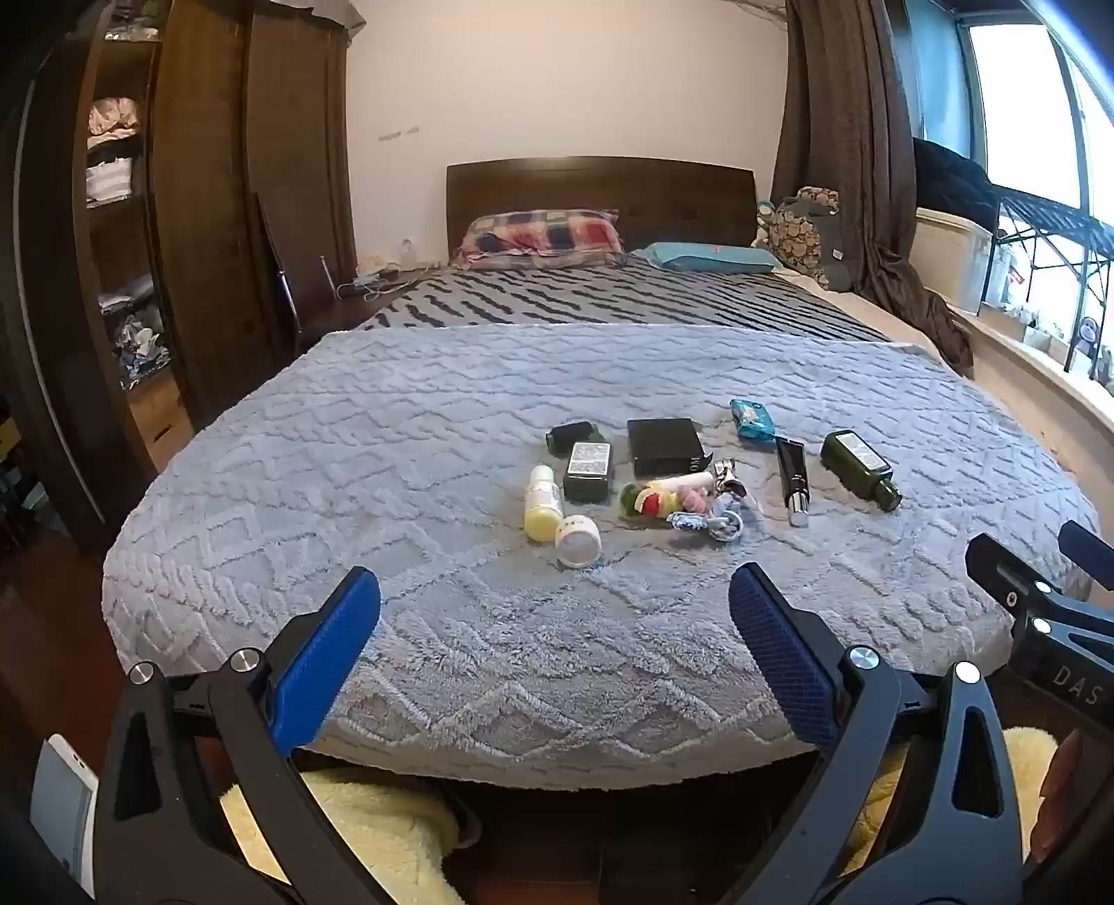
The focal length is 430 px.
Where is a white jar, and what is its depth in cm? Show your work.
Position in the image: (578, 540)
Endpoints: (577, 514), (577, 569)
Span in pixels = 569 - 514 = 55 px
Real span: about 4.1 cm
Distance from the camera = focal length * real span / span in pixels = 430 * 4.1 / 55 = 32.1 cm
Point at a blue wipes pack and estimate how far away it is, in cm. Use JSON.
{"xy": [754, 420], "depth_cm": 45.9}
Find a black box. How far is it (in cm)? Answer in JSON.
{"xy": [665, 446], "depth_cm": 41.5}
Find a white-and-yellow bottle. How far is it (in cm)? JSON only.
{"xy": [542, 503], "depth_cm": 33.5}
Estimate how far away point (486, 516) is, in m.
0.359
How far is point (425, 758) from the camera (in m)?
0.244
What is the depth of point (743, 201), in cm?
168.6
